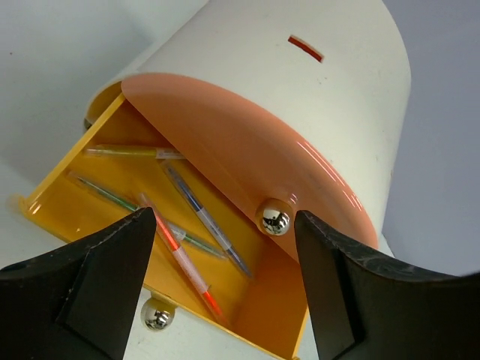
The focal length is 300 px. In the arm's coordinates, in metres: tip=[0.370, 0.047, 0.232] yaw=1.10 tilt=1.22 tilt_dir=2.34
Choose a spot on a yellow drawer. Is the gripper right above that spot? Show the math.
Yellow drawer: at (264, 307)
Spot straight below the gripper: (96, 229)
Gap right in the image ≈ 0.119 m
Gap up in the image ≈ -0.073 m
Image right, in the arm's axes = (cos(yaw), sin(yaw)) = (cos(1.10), sin(1.10)) = (0.454, 0.891)
Image up, in the arm's axes = (-sin(yaw), cos(yaw)) = (-0.891, 0.454)
Move = gap right × image right + gap up × image up = 0.119 × (0.454, 0.891) + (-0.073) × (-0.891, 0.454) = (0.119, 0.073) m
New position = tip + move = (0.370, 0.047) + (0.119, 0.073) = (0.489, 0.120) m
Length of the move = √(0.119² + 0.073²) = 0.140 m
Lined up (within 0.02 m)? 0.140 ≥ 0.02, so no
